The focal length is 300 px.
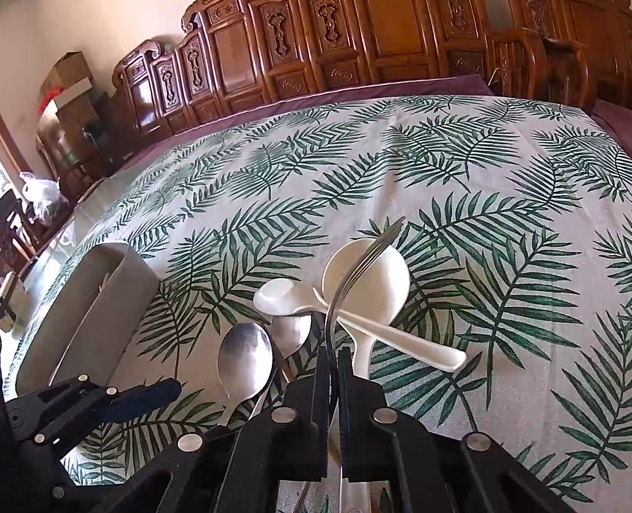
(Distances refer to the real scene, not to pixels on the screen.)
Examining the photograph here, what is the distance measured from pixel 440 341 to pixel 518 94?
715mm

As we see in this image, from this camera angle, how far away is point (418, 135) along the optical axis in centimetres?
34.1

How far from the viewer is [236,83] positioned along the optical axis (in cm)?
117.3

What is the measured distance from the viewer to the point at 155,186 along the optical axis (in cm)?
51.3

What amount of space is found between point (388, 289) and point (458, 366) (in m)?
0.06

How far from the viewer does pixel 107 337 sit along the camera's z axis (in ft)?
0.69

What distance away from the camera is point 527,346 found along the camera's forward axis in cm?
13.4

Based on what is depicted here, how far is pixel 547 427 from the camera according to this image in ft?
0.32

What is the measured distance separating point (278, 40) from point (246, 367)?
128.8 cm

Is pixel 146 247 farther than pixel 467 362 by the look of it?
Yes

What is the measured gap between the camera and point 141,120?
1466 mm

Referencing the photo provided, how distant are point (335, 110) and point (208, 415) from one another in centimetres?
49.2

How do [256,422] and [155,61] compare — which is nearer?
[256,422]

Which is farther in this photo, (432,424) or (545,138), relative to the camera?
(545,138)

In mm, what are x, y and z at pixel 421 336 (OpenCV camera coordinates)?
(62, 46, 162)

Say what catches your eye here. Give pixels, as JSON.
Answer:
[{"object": "metal fork", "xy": [364, 267]}]

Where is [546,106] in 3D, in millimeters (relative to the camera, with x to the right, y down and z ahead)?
(384, -273, 347)

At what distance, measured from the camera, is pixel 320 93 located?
102.7cm
